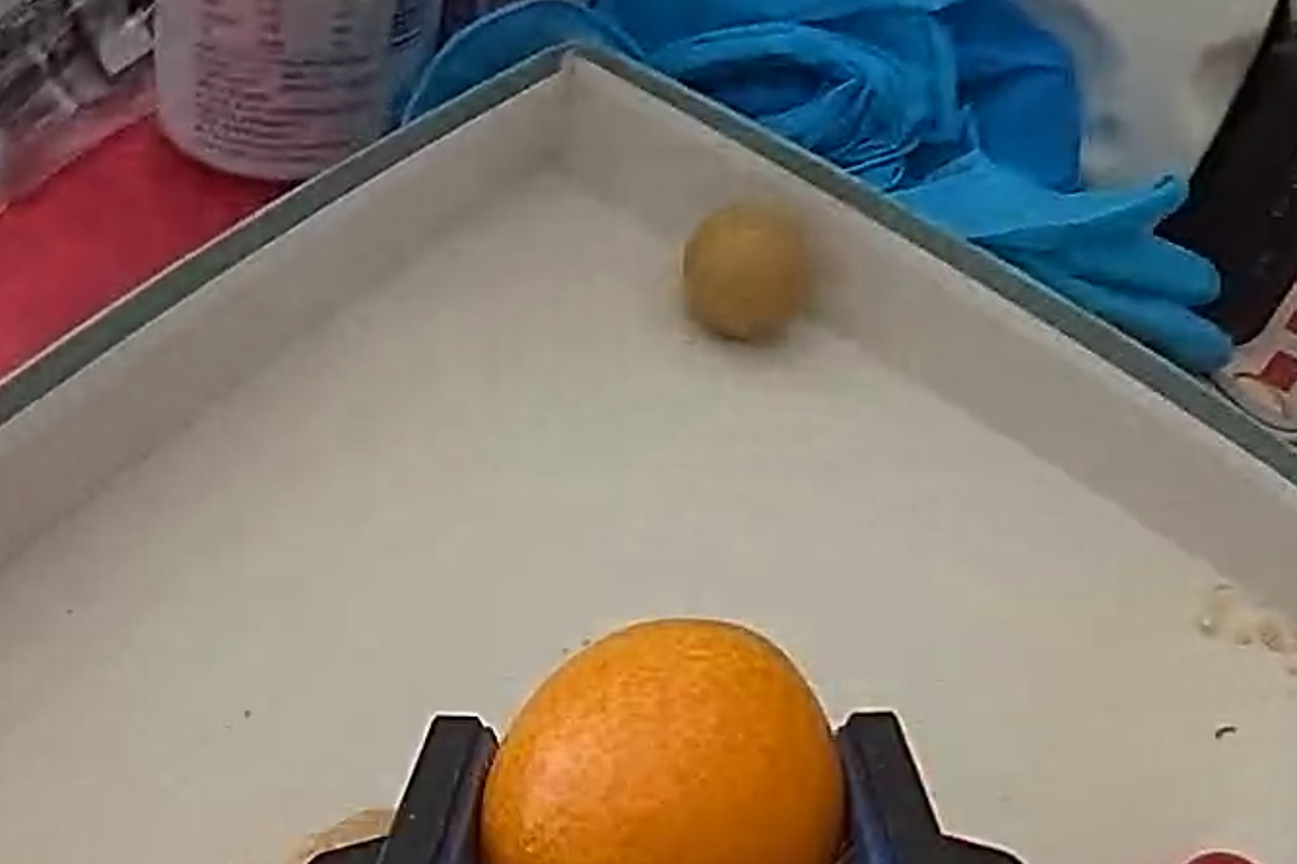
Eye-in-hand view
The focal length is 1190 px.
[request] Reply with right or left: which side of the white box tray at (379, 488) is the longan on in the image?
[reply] right
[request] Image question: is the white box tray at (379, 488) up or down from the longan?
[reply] down
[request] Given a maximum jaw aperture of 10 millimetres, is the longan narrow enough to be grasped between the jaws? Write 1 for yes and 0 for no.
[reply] 0
